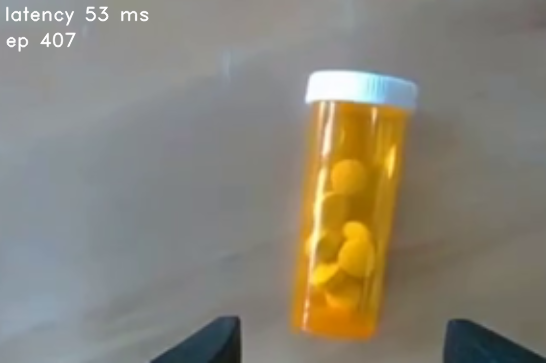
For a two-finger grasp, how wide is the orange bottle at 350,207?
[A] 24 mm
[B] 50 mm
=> A
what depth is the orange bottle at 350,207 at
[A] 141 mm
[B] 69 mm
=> A
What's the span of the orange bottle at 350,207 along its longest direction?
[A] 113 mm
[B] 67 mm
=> B
